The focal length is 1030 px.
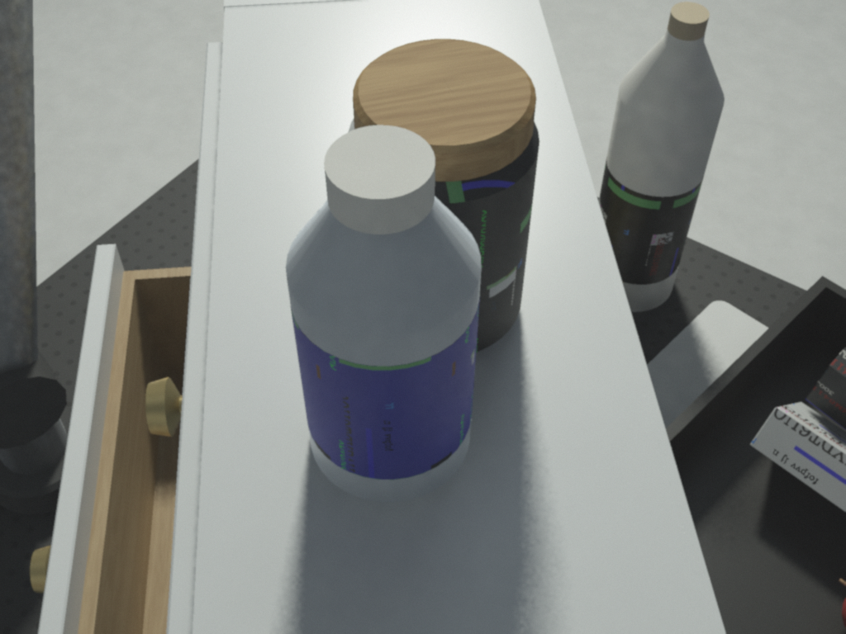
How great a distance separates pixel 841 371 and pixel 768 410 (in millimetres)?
125

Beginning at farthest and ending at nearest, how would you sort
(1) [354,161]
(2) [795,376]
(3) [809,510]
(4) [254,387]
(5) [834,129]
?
(5) [834,129]
(2) [795,376]
(3) [809,510]
(4) [254,387]
(1) [354,161]

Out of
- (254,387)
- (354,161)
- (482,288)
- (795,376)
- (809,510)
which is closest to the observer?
(354,161)

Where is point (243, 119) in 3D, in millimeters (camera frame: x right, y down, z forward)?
(-86, -95, 494)

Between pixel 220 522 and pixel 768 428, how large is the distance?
0.595m

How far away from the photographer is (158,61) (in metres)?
2.678

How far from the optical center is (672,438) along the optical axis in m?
0.832

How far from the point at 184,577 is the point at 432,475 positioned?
0.093 meters

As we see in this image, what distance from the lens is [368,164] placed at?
278mm

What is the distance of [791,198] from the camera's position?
235.0 centimetres

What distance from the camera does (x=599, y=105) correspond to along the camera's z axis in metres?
2.566

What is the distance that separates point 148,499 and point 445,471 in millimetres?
376

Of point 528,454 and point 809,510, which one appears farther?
point 809,510

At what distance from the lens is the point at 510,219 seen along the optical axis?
349 mm

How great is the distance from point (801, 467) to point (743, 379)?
10.7cm

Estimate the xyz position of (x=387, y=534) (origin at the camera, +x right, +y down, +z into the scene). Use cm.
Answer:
(-1.2, 7.4, 35.1)

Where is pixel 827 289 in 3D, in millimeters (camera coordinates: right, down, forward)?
(368, -25, 940)

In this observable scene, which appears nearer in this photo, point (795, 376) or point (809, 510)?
point (809, 510)

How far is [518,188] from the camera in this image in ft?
1.120

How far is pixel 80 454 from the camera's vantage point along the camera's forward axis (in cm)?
56.6

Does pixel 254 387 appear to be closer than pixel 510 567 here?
No

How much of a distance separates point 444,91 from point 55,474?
0.642 m

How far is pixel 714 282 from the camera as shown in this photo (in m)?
1.047
